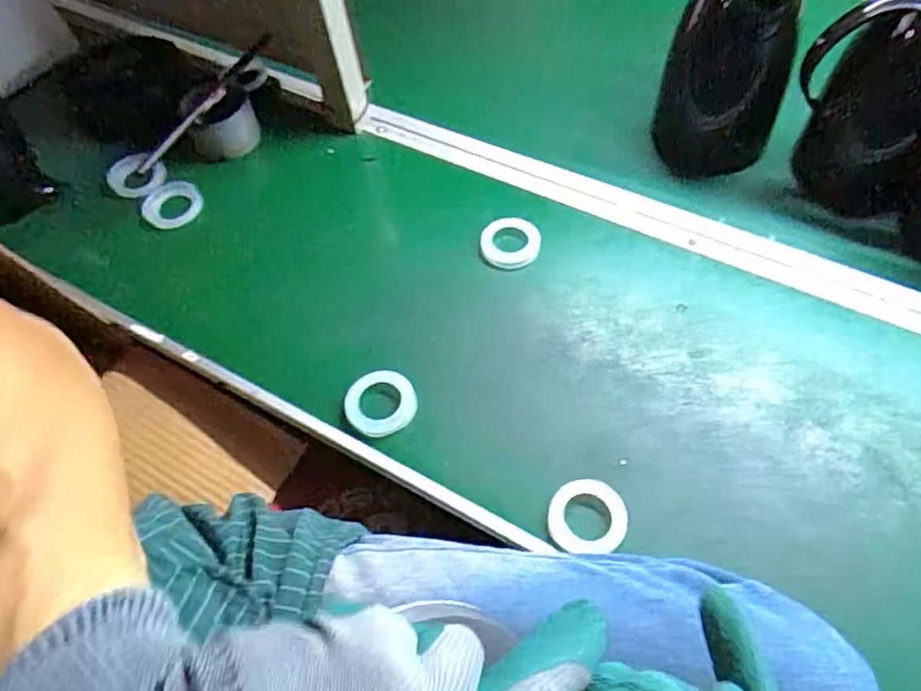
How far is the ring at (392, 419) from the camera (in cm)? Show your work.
Edges: (342, 404), (418, 404)
Physical size ≈ 6.5 cm
Apparent size = 418 − 342 = 76 px
Focal length ≈ 640 px
Distance from the camera = focal length × physical size ÷ apparent size = 640 × 6.5 ÷ 76 = 54.7 cm
